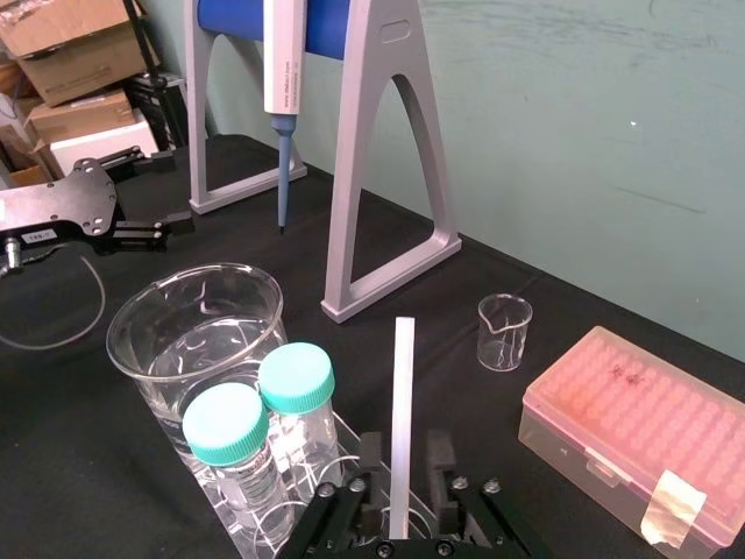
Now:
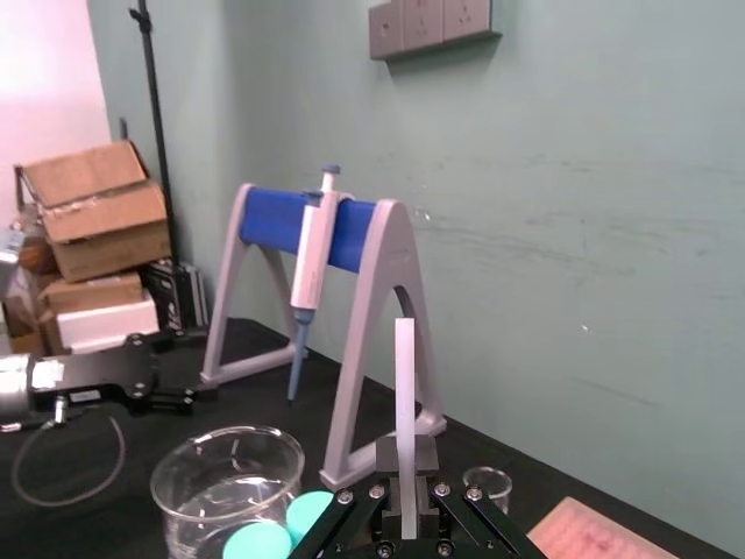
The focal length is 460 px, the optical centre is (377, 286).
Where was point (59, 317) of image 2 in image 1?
[52, 146]
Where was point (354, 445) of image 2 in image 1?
[355, 274]
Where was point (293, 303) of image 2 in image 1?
[267, 108]
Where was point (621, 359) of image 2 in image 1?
[672, 161]
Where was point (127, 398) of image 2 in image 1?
[86, 236]
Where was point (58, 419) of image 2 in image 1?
[12, 264]
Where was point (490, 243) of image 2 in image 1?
[523, 18]
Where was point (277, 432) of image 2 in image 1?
[250, 270]
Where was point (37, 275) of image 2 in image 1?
[17, 100]
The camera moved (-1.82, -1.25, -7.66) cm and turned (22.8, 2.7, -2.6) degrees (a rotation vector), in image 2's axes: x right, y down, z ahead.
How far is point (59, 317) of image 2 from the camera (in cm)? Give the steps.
In image 1: (52, 146)
Lens distortion: small
Corrected for the turn = (52, 146) rotated by (-22.8, -2.7, 2.6) degrees = (37, 317)
Shift in x = 37 - 59 = -22 px
Pixels from centre = 37 - 377 = -340 px
Depth = (focal length × move right - pixels from centre × move ahead) / shift = (460 × (-1.82) - (-340) × (-7.66)) / (-22) = (-837.2 - 2604.4) / (-22) = -3441.6 / (-22) = 156.4 cm
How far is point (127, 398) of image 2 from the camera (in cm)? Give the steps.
In image 1: (86, 236)
Lens distortion: small
Corrected for the turn = (86, 236) rotated by (-22.8, -2.7, 2.6) degrees = (43, 410)
Shift in x = 43 - 127 = -84 px
Pixels from centre = 43 - 377 = -334 px
Depth = (focal length × move right - pixels from centre × move ahead) / shift = (460 × (-1.82) - (-334) × (-7.66)) / (-84) = (-837.2 - 2558.44) / (-84) = -3395.64 / (-84) = 40.4 cm
